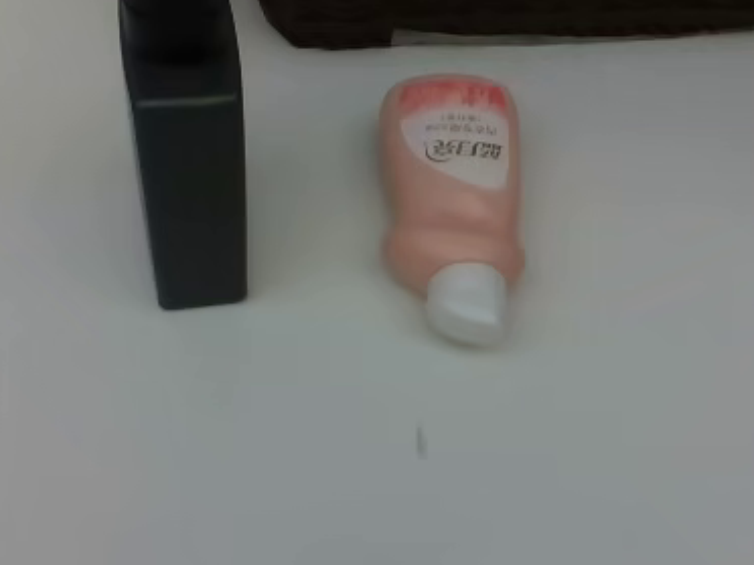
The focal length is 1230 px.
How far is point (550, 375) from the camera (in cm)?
44.2
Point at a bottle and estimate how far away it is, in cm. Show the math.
Pixel: (175, 11)
Endpoints: (131, 99), (239, 87)
Span in pixels = √((239 − 131)² + (99 − 87)²) = 109 px
Actual span ≈ 3.3 cm
Depth = focal length × actual span / span in pixels = 1230 × 3.3 / 109 = 37.2 cm
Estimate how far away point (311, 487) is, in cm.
40.9
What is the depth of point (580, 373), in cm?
44.3
